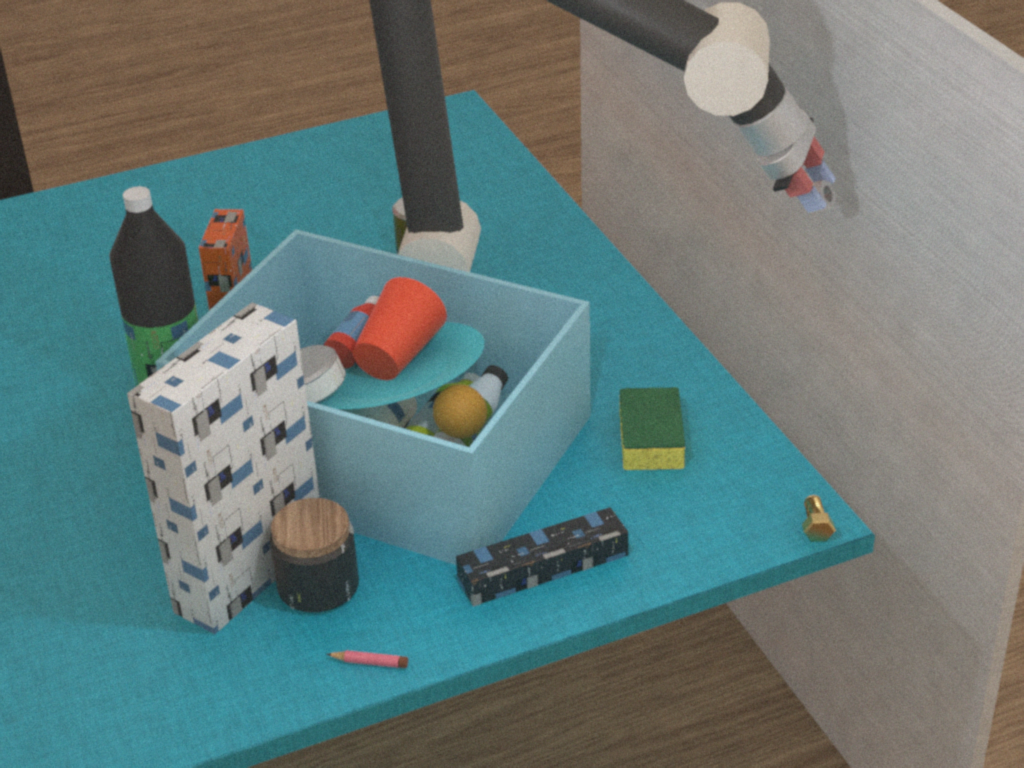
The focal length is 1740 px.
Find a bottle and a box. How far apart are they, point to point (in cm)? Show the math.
Bottle: at (150, 283), depth ≈ 200.1 cm
Box: at (542, 556), depth ≈ 187.9 cm
Gap across the image ≈ 54.0 cm
Depth gap = 200.1 - 187.9 = 12.2 cm
Straight-line distance = sqrt(gap across the image^2 + depth gap^2) = sqrt(54.0^2 + 12.2^2) = 55.4 cm
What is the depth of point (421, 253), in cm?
215.9
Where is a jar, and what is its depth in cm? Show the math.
Location: (314, 555)
Edge pixels: (306, 498), (321, 611)
Apparent size = sqrt((321 - 306)^2 + (611 - 498)^2) = 114 px
True size ≈ 12.2 cm
Depth = focal length * true size / apparent size = 1740 * 12.2 / 114 = 186.2 cm
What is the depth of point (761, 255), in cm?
245.2
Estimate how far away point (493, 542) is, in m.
1.93
